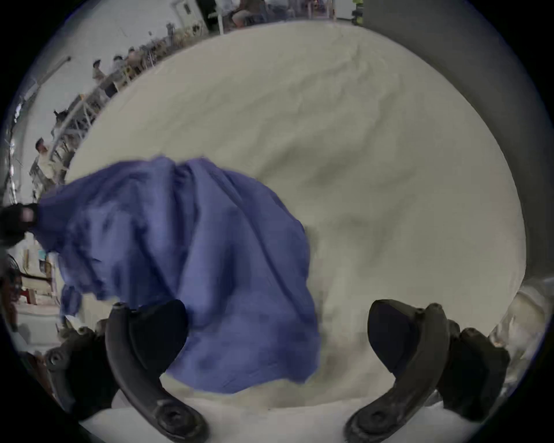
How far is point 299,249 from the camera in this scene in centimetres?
14.0

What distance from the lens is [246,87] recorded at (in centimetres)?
20.4

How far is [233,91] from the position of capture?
0.671 feet

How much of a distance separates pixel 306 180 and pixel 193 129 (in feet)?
0.581

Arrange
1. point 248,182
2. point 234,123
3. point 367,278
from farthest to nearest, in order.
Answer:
point 234,123, point 248,182, point 367,278

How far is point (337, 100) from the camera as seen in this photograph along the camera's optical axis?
0.173 m

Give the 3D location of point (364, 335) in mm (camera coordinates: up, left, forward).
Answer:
(-98, -75, 106)

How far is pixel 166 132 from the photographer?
20.0 cm

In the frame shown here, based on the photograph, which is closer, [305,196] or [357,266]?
[357,266]

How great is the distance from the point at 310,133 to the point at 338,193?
77 millimetres

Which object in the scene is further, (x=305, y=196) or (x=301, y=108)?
(x=301, y=108)

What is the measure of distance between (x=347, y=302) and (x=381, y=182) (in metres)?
0.115

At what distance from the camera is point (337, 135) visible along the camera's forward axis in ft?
0.510

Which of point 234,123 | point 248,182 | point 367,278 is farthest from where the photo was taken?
point 234,123

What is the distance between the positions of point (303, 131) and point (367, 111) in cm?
10.1

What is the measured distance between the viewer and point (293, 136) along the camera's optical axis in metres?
0.161

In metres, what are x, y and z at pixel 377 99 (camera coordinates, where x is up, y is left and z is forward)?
(0.184, -0.151, 0.169)

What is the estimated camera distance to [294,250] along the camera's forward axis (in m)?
0.147

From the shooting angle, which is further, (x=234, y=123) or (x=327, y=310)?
(x=234, y=123)

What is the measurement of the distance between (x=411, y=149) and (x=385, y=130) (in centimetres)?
4.0

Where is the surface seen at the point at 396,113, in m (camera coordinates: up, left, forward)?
(0.154, -0.169, 0.158)

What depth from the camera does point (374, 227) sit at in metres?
0.125
